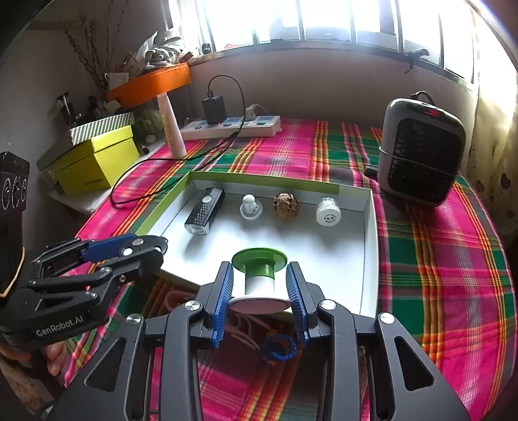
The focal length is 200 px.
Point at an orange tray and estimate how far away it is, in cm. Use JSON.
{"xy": [141, 89], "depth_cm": 39.4}
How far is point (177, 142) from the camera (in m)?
0.366
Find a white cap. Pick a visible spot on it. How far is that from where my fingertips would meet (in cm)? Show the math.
Where the fingertips would meet: pixel (258, 272), depth ≈ 12.9 cm
White cap: pixel (328, 215), depth ≈ 19.6 cm
Ahead = object depth − fingertip depth = 19.6 − 12.9 = 6.7 cm
Right of the fingertips ≈ 7.1 cm
Down from the fingertips ≈ -3.8 cm
Distance = √(ahead² + right² + down²) = √(6.7² + 7.1² + (-3.8)²) = 10.5 cm
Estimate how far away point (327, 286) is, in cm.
16.4
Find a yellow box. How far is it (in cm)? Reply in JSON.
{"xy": [97, 161], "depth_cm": 32.1}
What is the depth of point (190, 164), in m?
0.362
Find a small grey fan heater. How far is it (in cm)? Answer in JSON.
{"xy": [421, 148], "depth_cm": 16.0}
